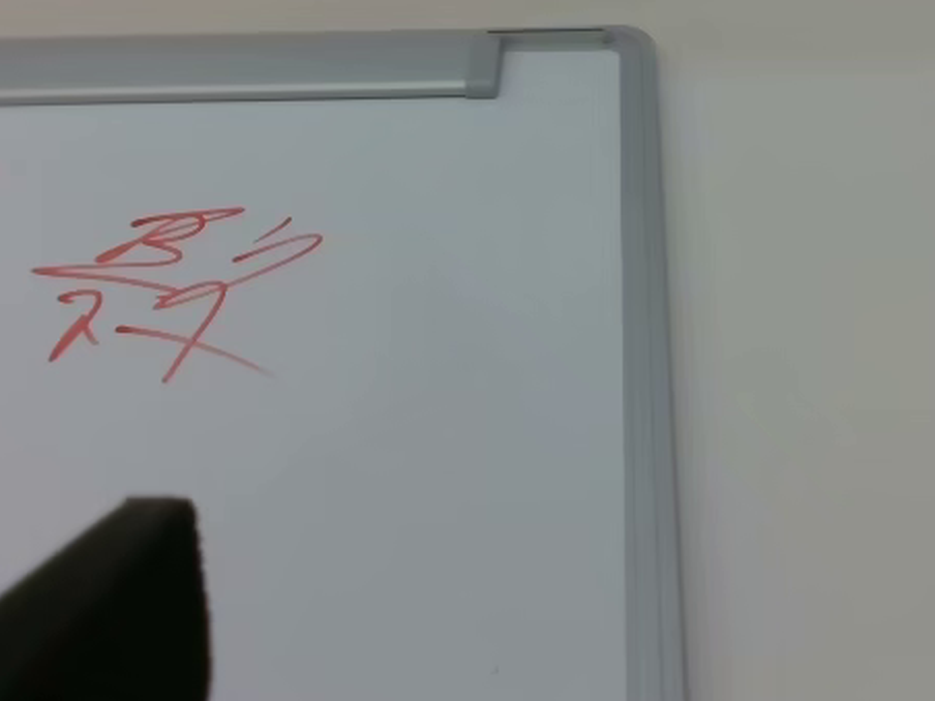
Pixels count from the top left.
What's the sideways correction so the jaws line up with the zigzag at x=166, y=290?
0.162 metres left to line up with the zigzag at x=166, y=290.
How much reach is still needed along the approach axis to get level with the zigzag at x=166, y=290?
The zigzag at x=166, y=290 is 0.362 metres ahead.
